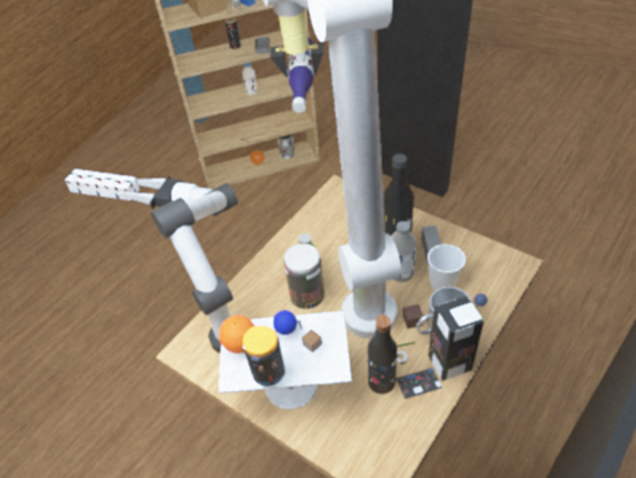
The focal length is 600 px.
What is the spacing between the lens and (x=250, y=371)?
117.5 cm

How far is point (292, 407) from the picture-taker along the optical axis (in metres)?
1.27

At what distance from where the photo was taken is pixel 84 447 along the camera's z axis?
2.23 meters

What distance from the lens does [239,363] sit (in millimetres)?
1189

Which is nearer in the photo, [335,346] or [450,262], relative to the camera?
[335,346]

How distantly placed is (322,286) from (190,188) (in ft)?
1.34

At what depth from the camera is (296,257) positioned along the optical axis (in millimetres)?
1368

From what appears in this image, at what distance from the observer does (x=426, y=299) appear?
1446mm

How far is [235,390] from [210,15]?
1887 mm

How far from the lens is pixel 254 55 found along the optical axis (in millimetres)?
2742

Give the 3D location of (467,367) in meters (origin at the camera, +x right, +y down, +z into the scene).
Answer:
(0.321, 0.277, 1.289)

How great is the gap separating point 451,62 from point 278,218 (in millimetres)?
1084

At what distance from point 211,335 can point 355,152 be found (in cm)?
57.2

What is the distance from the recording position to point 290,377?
1.16m

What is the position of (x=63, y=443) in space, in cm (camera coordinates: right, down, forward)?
(-96.9, 77.9, 224.4)

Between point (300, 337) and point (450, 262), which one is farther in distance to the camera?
point (450, 262)
